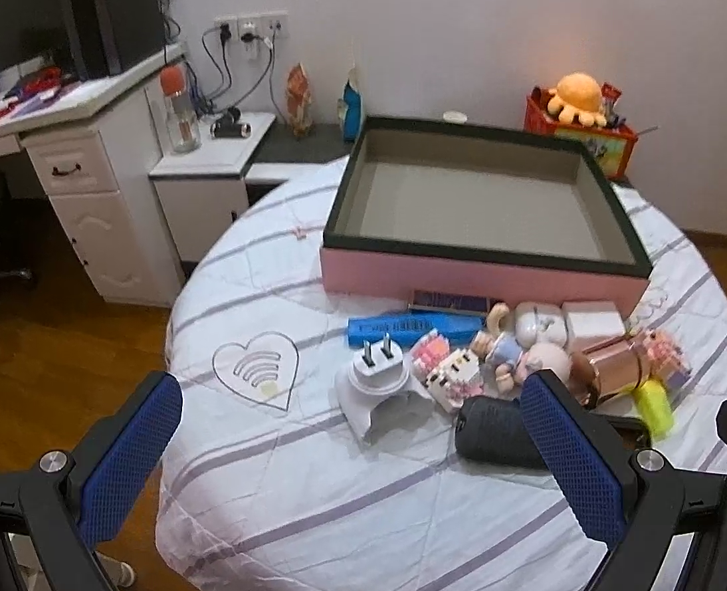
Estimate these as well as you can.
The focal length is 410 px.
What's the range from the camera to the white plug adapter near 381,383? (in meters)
~0.239 meters
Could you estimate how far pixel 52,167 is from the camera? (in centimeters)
~83.9 centimeters
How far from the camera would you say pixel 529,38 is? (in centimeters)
~100.7 centimeters
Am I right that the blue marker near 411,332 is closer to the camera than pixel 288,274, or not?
yes
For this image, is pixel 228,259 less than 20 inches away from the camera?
yes
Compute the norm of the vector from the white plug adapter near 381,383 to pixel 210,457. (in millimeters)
~125 millimeters
